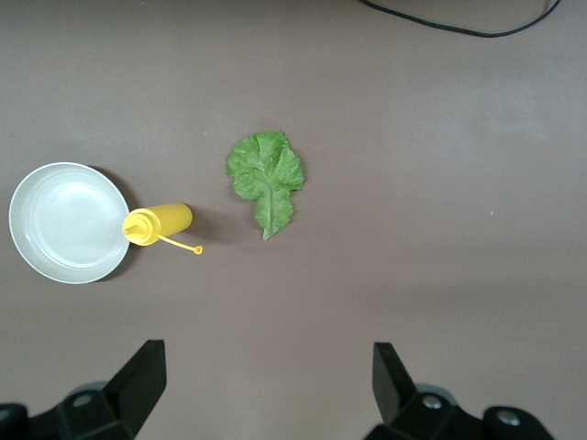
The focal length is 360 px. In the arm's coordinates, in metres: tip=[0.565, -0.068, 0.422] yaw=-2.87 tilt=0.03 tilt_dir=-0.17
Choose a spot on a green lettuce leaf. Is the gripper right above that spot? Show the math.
Green lettuce leaf: at (263, 169)
Spot straight below the gripper: (294, 231)
Error right in the picture: about -0.048 m
Error up in the picture: about 0.101 m
Picture right, in the arm's axes = (cos(yaw), sin(yaw)) = (cos(-2.87), sin(-2.87)) = (-0.963, -0.268)
Picture up, in the arm's axes = (-sin(yaw), cos(yaw)) = (0.268, -0.963)
Move = error right * picture right + error up * picture up = -0.048 * (-0.963, -0.268) + 0.101 * (0.268, -0.963) = (0.073, -0.084) m
Goal = tip + move = (0.565, -0.068) + (0.073, -0.084) = (0.638, -0.152) m
Length of the move = sqrt(0.073^2 + (-0.084)^2) = 0.111 m
Lined up (within 0.02 m)? 0.111 >= 0.02, so no
